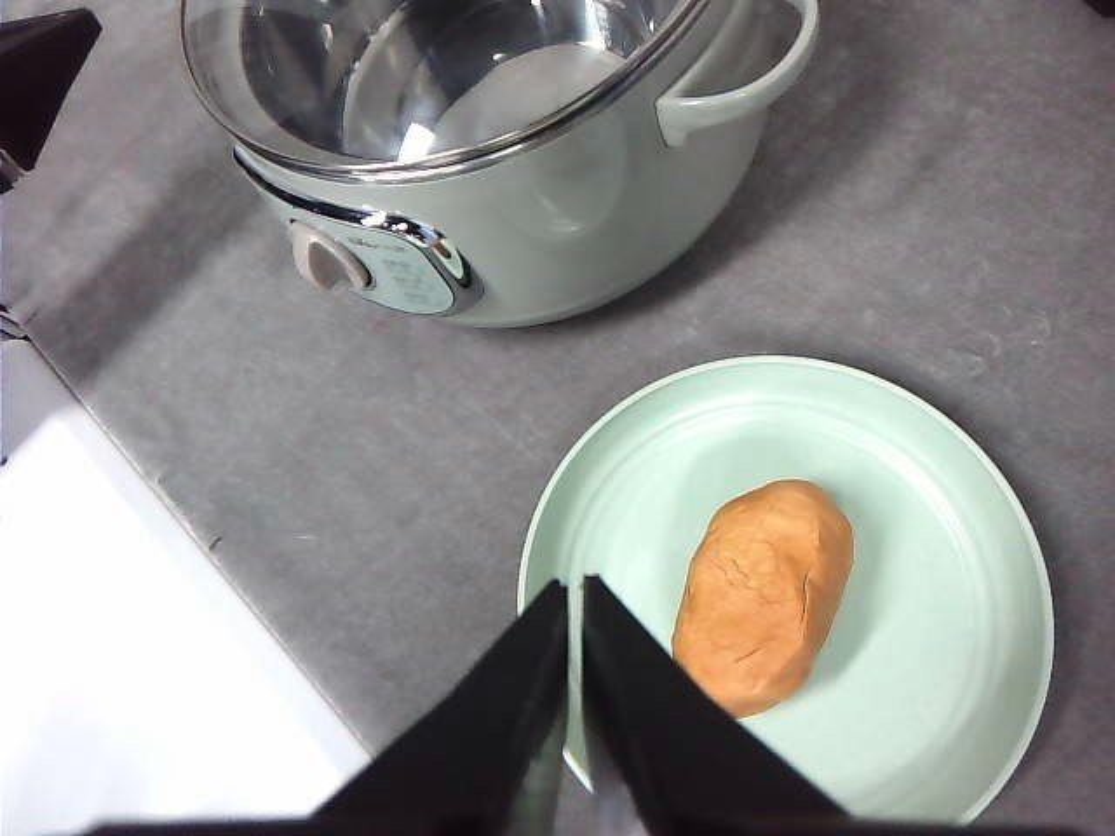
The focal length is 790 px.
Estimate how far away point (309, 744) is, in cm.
35.6
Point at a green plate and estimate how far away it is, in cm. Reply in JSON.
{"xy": [941, 472], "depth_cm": 31.7}
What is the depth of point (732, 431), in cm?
35.0
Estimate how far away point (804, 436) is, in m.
0.34
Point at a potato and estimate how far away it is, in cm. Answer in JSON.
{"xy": [765, 591], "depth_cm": 27.6}
